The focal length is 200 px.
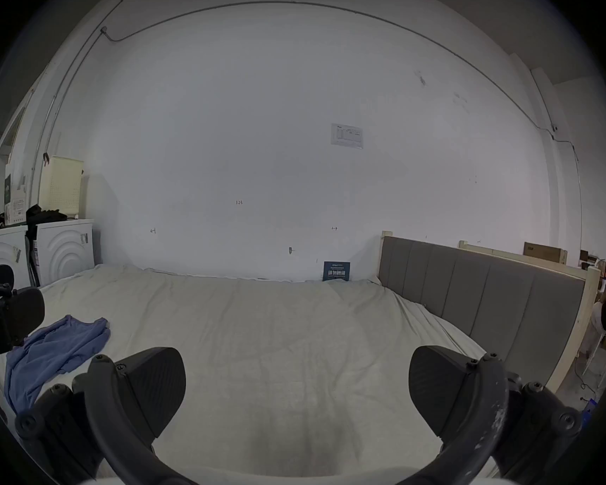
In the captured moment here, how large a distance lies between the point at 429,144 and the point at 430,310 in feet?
4.294

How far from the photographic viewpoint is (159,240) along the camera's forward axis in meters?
1.145

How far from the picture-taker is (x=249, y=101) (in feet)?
3.661

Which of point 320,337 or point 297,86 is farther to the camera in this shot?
point 297,86

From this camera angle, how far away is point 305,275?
4.152ft

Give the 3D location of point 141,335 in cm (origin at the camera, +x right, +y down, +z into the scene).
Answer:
(-47.4, 26.8, 41.4)

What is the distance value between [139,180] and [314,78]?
1455 millimetres

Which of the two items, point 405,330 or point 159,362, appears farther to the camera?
point 405,330

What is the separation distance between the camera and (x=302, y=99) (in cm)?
115.1

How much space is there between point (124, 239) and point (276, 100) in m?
1.494

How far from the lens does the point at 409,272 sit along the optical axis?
86.0cm

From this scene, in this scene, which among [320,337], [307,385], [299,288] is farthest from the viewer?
[299,288]

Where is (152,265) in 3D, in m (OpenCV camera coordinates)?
(-1.070, 0.151, 1.150)

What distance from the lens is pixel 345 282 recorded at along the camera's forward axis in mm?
1168

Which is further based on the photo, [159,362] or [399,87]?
[399,87]

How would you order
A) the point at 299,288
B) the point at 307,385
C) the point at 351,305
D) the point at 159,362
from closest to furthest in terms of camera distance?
1. the point at 159,362
2. the point at 307,385
3. the point at 351,305
4. the point at 299,288

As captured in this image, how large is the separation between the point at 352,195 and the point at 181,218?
112.1 centimetres

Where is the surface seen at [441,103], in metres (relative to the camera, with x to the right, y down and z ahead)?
(1.248, -1.270, 1.233)

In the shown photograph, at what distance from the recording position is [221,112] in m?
1.105

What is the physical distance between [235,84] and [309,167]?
2.754 ft

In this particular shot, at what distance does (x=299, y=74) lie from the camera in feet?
3.683

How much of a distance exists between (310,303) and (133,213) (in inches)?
54.21

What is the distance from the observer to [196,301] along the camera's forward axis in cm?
72.3
